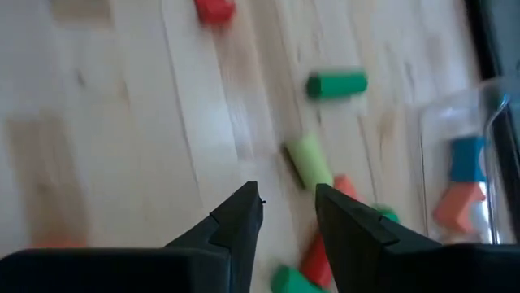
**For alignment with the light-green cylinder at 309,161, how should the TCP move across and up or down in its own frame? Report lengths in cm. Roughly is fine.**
right by 3 centimetres; down by 5 centimetres

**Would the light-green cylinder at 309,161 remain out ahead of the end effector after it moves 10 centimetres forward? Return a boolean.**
true

